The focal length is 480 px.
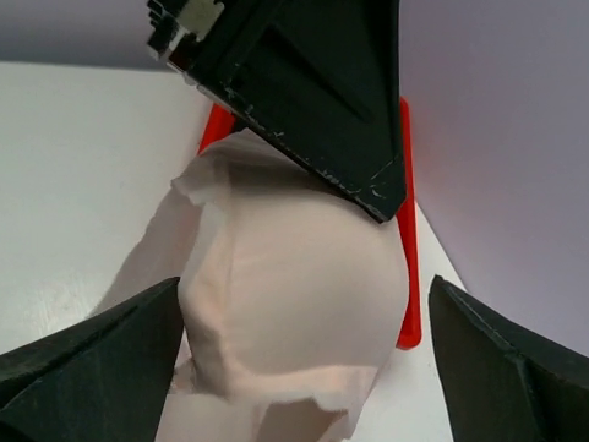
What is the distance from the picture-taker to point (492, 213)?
674 millimetres

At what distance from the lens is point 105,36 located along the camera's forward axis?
630 mm

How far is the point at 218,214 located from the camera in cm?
14.7

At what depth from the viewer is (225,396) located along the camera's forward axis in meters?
0.143

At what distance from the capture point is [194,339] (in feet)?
0.457

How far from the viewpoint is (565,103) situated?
0.576 m

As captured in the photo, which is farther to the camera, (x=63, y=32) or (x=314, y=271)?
(x=63, y=32)

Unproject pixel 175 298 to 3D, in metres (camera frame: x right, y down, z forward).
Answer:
(-0.034, 0.022, 0.140)

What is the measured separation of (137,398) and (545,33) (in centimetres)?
64.9

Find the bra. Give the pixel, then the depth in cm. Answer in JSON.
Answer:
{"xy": [288, 294], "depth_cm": 14.8}

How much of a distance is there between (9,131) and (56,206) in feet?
0.331

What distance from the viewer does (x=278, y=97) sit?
0.139 metres

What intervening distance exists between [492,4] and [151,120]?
1.566 ft

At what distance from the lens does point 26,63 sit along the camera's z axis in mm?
611

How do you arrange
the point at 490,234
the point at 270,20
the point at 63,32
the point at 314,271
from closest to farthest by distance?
the point at 270,20 → the point at 314,271 → the point at 63,32 → the point at 490,234

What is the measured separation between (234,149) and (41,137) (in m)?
0.445

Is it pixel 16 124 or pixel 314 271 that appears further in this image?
pixel 16 124

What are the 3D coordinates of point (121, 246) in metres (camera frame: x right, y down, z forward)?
(-0.179, 0.027, 0.510)
